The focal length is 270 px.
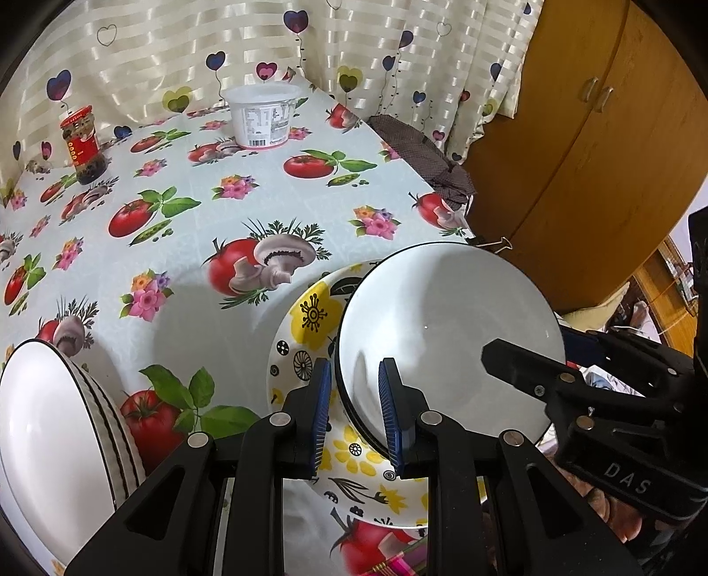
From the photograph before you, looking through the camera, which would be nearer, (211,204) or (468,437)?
(468,437)

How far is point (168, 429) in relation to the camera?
145mm

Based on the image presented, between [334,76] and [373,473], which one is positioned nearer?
[373,473]

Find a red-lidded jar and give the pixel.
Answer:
[84, 146]

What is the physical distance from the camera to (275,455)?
64 mm

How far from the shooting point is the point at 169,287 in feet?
0.68

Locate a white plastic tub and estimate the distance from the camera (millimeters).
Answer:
(263, 115), 303 millimeters

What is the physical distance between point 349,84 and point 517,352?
0.72 metres

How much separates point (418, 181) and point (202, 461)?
0.38m

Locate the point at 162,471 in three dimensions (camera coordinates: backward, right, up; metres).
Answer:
(-0.048, -0.050, -0.046)

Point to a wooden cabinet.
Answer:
(598, 146)

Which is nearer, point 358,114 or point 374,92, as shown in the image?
point 374,92

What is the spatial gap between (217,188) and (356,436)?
12.15 inches

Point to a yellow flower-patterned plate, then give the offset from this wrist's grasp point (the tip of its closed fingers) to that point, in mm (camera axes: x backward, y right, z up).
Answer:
(310, 328), offset (-42, -27, 15)

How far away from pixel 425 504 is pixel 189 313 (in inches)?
8.72

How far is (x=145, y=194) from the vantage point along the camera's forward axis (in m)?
0.27

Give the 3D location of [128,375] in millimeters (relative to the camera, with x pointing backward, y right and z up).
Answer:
(-156, -179, -62)

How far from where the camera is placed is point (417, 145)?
25.75 inches

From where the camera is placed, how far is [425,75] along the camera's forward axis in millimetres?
602

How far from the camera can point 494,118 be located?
0.70m

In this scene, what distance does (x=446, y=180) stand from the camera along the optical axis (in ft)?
2.09
